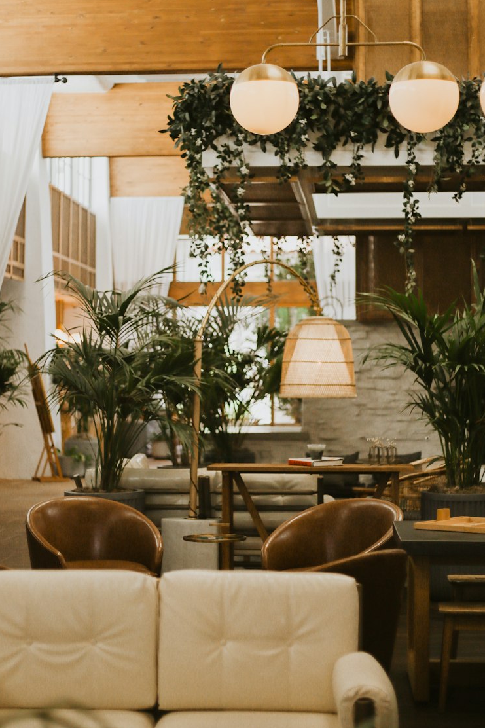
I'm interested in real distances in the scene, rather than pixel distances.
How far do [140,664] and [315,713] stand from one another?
0.52 m

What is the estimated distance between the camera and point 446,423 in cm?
547

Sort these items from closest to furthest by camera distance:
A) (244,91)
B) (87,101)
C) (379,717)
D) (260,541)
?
(379,717), (244,91), (260,541), (87,101)

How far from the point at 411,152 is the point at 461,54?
106 centimetres

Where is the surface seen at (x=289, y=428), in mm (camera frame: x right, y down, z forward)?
(592, 809, 13209)

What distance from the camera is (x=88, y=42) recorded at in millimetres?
8823

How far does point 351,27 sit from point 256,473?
3.26 meters

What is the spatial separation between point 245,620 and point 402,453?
7972 millimetres

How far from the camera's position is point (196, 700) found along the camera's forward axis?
10.1ft

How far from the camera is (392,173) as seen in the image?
690cm

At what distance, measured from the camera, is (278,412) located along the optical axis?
21.7m

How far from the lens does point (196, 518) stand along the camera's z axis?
6166 millimetres

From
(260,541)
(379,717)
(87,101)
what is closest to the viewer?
(379,717)

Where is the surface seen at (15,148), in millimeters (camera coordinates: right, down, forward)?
(-2169, -2058, 9839)

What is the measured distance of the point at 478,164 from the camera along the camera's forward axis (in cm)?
668

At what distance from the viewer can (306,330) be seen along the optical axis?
585 cm

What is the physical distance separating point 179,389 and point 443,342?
6.61 feet

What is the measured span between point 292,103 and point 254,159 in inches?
110

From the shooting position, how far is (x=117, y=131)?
13.8 m

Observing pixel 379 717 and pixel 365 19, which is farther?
pixel 365 19

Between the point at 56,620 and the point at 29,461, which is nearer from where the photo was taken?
the point at 56,620

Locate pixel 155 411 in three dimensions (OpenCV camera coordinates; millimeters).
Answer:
(-563, 306, 6762)

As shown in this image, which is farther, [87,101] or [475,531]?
[87,101]
